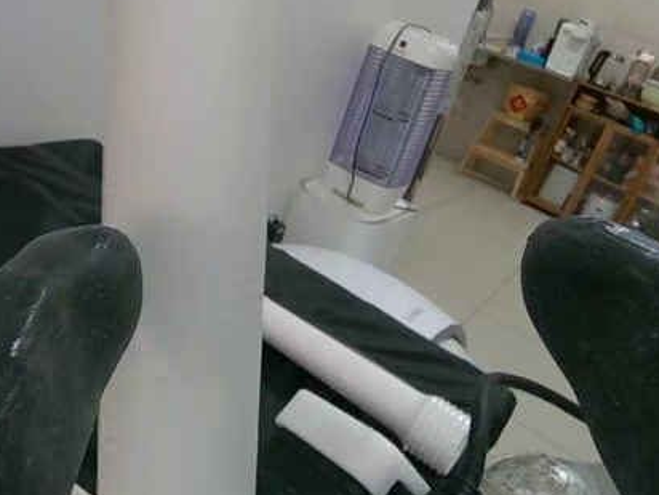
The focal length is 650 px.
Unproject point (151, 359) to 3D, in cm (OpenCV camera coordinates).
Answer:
(-3.0, 1.9, 11.0)

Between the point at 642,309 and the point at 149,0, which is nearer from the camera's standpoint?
the point at 642,309

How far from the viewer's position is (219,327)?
0.114 meters

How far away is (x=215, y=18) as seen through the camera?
0.105 meters

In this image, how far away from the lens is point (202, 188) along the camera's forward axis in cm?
10.9

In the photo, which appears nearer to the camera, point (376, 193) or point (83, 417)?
point (83, 417)

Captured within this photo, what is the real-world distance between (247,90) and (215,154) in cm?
1.3

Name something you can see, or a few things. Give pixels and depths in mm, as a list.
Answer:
- leg (192, 180): 108 mm

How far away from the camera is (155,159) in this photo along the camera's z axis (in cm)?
10.7

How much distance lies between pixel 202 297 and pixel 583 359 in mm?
59

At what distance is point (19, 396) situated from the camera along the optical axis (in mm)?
60

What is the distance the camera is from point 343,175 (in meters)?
1.434

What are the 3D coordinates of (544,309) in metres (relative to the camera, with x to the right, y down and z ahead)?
(0.031, 0.009, 0.098)

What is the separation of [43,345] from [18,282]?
10 mm

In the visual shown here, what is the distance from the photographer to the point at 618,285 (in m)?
0.083

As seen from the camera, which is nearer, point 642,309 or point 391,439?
point 642,309

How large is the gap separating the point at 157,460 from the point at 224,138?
0.058 metres

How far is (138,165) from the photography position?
0.108 meters
